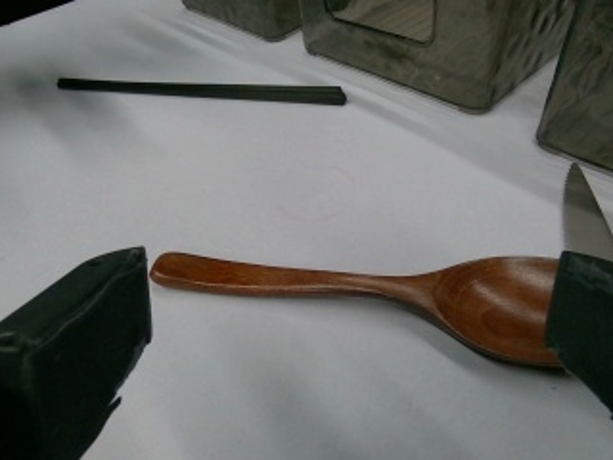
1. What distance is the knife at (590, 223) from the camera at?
It's roughly 169 mm from the lens.
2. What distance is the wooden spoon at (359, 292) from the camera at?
It's roughly 157 mm from the lens.
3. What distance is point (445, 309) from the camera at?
It's roughly 143 mm from the lens.
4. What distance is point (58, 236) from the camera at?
It's roughly 216 mm from the lens.
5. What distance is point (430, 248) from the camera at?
It's roughly 175 mm from the lens.
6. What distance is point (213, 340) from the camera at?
It's roughly 162 mm from the lens.
